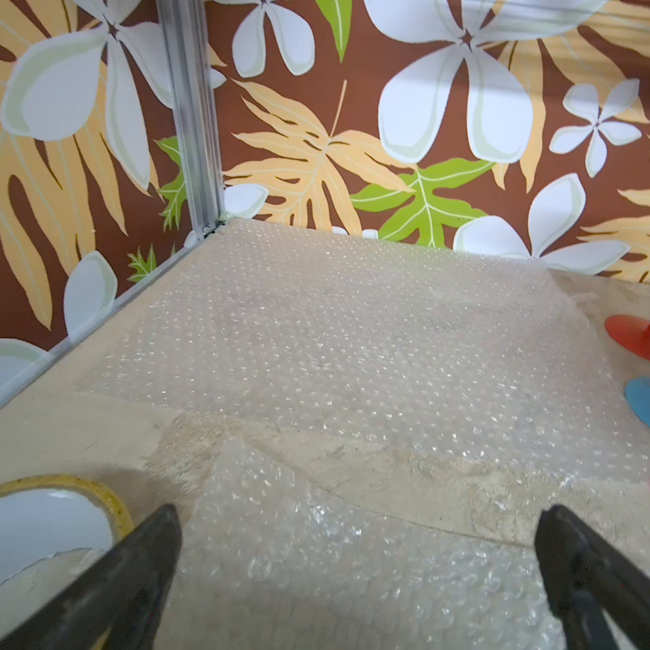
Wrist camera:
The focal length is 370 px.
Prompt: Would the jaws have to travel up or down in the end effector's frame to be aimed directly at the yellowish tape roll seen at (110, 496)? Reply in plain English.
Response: In the gripper's frame, pointing straight at the yellowish tape roll seen at (110, 496) requires the gripper to move down.

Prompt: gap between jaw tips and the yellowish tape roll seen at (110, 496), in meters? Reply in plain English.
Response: Around 0.113 metres to the yellowish tape roll seen at (110, 496).

